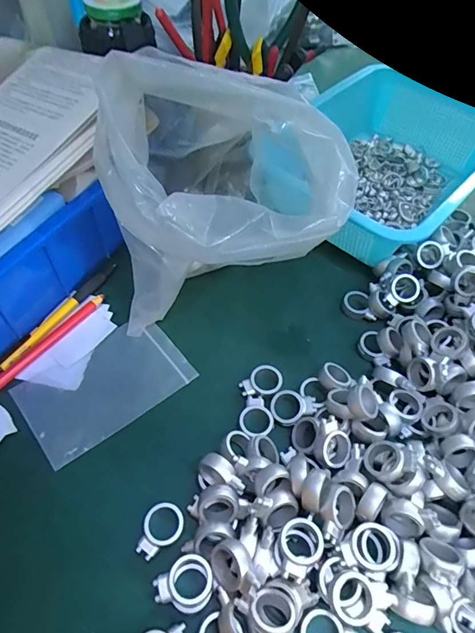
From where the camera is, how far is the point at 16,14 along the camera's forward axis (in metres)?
0.39

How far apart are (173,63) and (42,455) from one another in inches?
11.06

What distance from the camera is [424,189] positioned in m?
0.48

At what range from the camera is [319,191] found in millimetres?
309

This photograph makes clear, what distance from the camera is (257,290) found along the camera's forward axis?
1.305 feet

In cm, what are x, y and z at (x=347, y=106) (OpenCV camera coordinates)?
(12.6, -24.1, 48.9)

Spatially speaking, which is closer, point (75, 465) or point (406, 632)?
point (406, 632)

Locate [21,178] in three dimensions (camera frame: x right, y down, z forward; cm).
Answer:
(-14.9, -9.5, 29.4)

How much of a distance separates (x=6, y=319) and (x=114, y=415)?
5.04 inches

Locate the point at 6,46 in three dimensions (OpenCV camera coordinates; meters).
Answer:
(-0.213, -0.248, 0.391)

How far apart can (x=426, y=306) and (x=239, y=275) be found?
170mm

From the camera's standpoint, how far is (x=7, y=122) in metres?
0.31

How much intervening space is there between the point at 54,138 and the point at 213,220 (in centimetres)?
14.1

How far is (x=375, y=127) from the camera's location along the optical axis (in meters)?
0.54

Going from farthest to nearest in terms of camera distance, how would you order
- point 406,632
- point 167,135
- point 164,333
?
1. point 164,333
2. point 167,135
3. point 406,632

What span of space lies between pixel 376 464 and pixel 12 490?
0.25 meters

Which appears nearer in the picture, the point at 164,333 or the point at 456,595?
the point at 456,595

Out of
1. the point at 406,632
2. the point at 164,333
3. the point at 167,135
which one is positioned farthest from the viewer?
the point at 164,333

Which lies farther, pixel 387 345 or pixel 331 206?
pixel 387 345

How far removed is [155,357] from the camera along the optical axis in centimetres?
35.5

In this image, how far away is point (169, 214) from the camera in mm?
248

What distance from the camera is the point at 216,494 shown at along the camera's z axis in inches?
10.66

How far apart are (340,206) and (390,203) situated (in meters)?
0.20
